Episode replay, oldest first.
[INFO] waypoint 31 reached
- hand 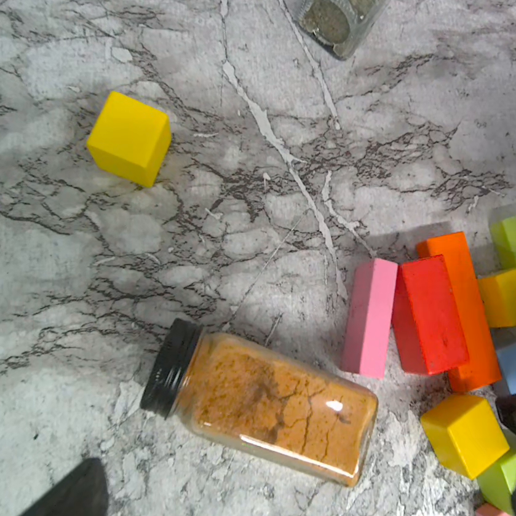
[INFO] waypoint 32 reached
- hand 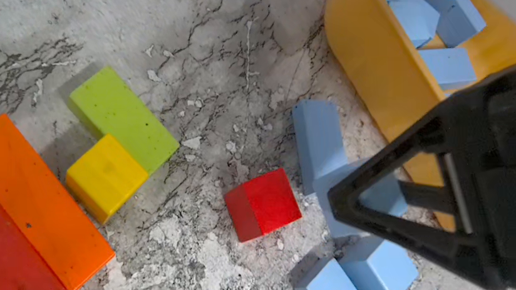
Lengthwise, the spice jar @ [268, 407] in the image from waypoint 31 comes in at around 10.2 cm.
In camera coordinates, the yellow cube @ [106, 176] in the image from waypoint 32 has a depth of 20.4 cm.
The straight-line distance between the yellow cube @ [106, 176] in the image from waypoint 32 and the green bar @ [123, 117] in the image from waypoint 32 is 3.9 cm.
